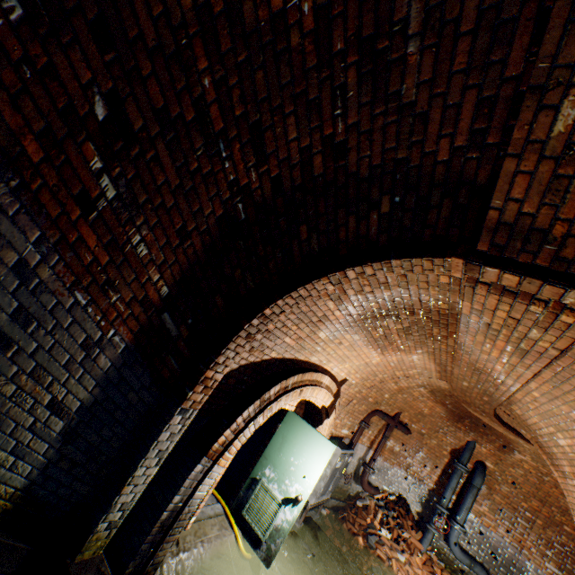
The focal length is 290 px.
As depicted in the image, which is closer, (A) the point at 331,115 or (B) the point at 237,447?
(A) the point at 331,115

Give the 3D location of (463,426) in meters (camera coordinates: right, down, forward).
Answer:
(5.24, 4.14, 8.58)

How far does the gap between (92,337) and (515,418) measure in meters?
7.12

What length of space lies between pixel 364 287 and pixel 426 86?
6.02 ft

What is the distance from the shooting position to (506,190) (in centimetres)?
189

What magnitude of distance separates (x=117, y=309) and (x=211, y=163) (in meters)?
1.34

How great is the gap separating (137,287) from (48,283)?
549 millimetres

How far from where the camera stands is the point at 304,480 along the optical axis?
4.88 metres

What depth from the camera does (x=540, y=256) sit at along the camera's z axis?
6.42ft

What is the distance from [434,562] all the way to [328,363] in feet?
26.2

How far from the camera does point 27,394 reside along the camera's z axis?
201 centimetres

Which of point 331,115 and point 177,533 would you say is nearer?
point 331,115

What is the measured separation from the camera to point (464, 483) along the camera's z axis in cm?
890

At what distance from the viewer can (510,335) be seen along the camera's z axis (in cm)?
275

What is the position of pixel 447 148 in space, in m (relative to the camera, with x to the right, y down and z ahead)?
(1.12, -0.97, 2.00)

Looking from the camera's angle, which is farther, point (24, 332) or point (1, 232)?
point (24, 332)

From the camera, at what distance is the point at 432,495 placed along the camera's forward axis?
8953 millimetres

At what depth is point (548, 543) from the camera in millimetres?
7805

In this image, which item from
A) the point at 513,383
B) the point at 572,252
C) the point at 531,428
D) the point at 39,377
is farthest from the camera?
the point at 531,428

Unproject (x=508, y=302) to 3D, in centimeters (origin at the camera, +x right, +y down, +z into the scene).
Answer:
(177, 12, 230)

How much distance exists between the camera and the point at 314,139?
2.17 metres

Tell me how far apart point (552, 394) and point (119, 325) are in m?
4.90

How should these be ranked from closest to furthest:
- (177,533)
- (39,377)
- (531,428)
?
(39,377) < (177,533) < (531,428)
